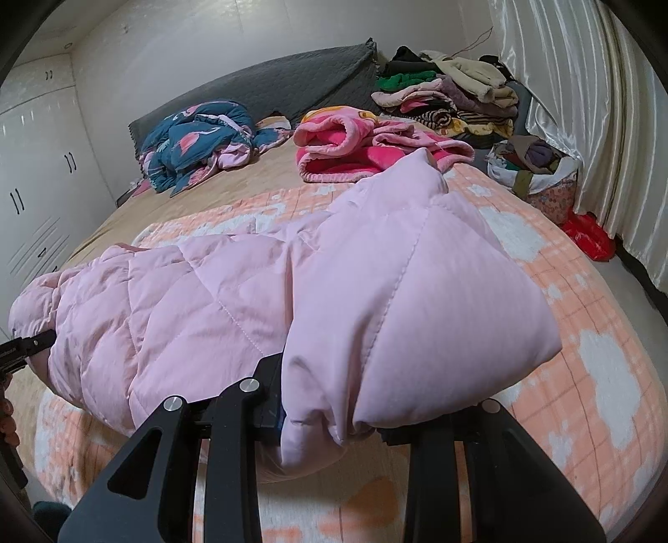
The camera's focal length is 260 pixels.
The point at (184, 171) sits 1019 millimeters from the camera.
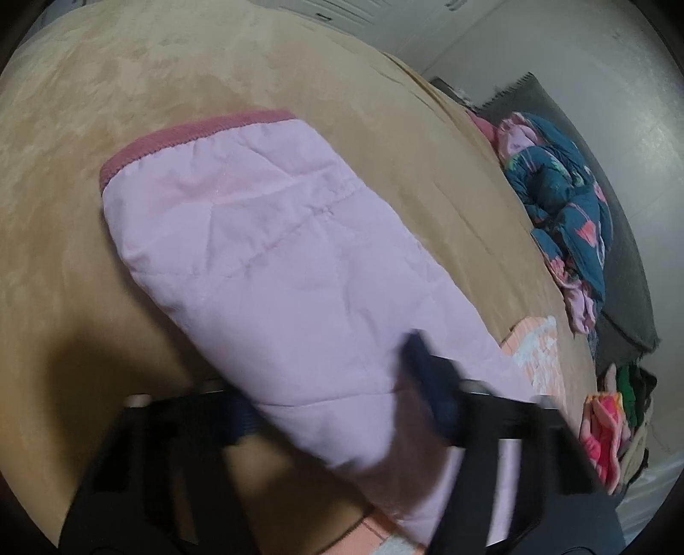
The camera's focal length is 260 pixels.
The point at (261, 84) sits 213 millimeters from the camera.
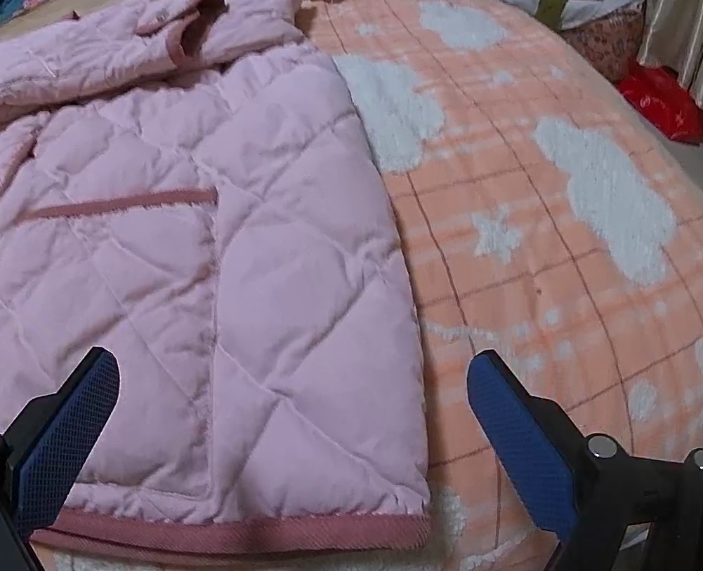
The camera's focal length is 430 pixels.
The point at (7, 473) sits 55 millimeters from the camera.
